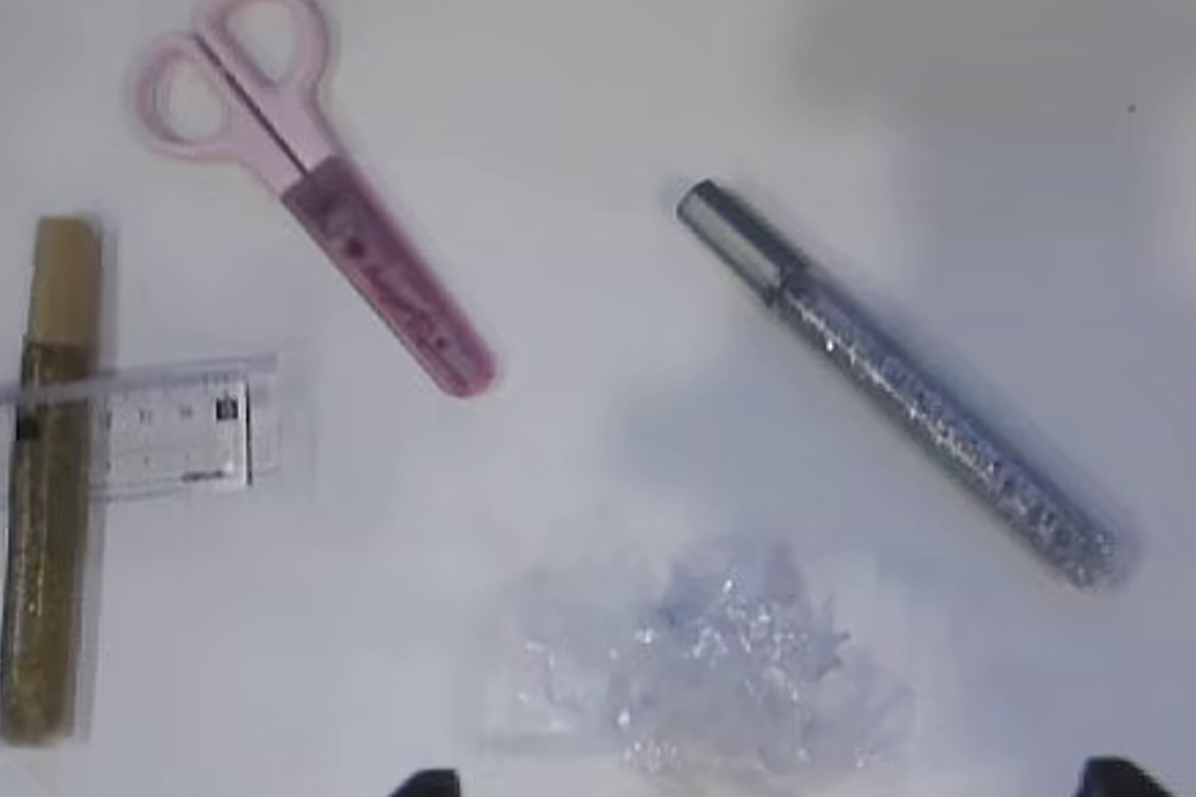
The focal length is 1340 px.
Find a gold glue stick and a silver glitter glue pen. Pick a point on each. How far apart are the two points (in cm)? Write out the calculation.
Gold glue stick: at (45, 477), depth ≈ 32.3 cm
Silver glitter glue pen: at (904, 382), depth ≈ 29.8 cm
Difference in the image plane ≈ 20.4 cm
Depth difference = 32.3 - 29.8 = 2.5 cm
Distance = sqrt(difference in the image plane^2 + depth difference^2) = sqrt(20.4^2 + 2.5^2) = 20.6 cm
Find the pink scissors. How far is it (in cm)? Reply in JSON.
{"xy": [316, 176], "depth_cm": 32.9}
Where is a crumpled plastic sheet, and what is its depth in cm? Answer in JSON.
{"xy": [715, 669], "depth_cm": 31.0}
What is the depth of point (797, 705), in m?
0.307
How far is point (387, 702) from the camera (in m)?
0.320
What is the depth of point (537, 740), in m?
0.314
